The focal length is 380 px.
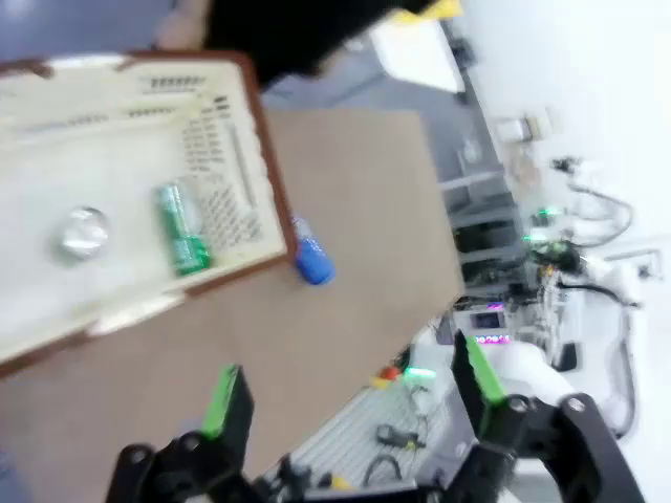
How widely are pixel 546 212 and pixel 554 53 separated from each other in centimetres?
163.2

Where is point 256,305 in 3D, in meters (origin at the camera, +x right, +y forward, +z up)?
(-0.131, 0.609, -0.078)

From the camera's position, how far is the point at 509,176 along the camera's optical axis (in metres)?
2.35

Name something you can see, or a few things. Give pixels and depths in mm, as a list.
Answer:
- Shopping basket (236,158): 438 mm
- blue drink can (312,260): 654 mm
- green drink can (182,227): 481 mm

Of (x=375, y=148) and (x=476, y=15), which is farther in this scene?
(x=476, y=15)

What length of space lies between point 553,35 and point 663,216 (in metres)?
2.04

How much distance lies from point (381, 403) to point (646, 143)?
348.2 cm

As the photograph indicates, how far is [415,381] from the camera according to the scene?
110.8 centimetres

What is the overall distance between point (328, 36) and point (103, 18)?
132.5 cm

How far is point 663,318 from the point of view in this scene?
2749mm

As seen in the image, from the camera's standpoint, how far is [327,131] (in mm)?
782

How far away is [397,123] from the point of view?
1001mm

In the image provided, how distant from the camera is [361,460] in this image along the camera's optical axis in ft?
3.08

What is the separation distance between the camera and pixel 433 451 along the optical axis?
4.015ft

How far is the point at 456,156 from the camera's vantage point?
11.939ft

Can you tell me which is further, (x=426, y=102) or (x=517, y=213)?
(x=426, y=102)

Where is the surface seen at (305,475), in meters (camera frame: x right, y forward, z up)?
(-0.069, 0.752, -0.484)

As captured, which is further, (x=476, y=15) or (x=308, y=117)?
(x=476, y=15)
